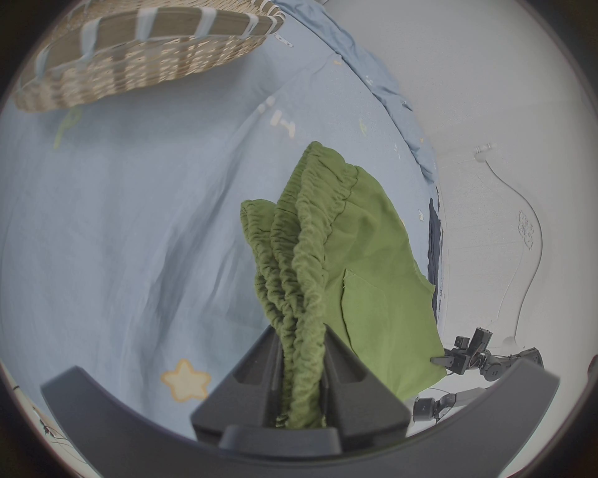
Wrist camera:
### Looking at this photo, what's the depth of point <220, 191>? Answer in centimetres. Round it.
11cm

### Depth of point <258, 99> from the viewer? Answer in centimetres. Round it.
13cm

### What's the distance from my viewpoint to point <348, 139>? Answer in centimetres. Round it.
22cm

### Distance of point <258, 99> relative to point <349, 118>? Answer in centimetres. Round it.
20cm

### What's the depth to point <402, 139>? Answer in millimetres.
513mm

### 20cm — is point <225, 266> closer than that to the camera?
yes

